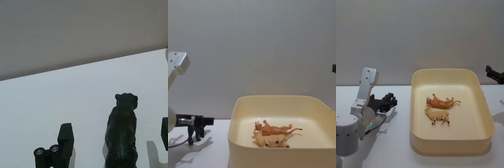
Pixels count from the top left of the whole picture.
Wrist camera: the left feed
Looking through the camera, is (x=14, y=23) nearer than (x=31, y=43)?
Yes

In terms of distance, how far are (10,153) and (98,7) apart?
183mm

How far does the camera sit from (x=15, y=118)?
0.25 metres

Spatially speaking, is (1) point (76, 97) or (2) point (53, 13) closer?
(2) point (53, 13)

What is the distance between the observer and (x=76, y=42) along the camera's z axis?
0.885 ft

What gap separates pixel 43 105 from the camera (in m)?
0.26

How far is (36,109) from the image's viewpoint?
254 mm

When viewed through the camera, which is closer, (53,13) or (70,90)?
(53,13)

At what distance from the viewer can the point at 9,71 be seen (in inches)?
11.39

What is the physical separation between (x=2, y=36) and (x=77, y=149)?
0.15m

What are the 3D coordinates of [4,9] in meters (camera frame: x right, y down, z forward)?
(-0.079, -0.074, 0.218)

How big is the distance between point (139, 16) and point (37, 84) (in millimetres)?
155

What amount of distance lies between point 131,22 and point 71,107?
0.13m

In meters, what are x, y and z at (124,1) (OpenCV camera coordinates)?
(0.046, -0.093, 0.232)

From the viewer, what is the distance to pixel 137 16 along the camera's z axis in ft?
0.83

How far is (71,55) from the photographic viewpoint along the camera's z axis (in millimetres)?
286

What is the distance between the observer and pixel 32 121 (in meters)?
0.24
